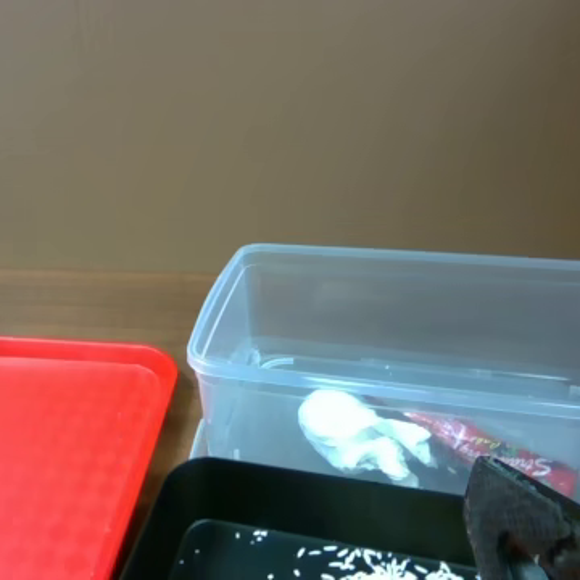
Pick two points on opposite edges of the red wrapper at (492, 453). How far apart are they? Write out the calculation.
Real span ≈ 8.7 cm
Edge pixels: (411, 419), (573, 487)
Span in the image = √((573 − 411)² + (487 − 419)²) = 176 px
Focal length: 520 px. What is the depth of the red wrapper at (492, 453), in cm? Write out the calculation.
Depth = focal length × real span / span in the image = 520 × 8.7 / 176 = 25.7 cm
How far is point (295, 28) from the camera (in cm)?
51.4
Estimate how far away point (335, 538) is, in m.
0.293
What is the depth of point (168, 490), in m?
0.285
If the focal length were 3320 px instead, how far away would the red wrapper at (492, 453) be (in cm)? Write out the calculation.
Depth = focal length × real span / span in the image = 3320 × 8.7 / 176 = 164.1 cm
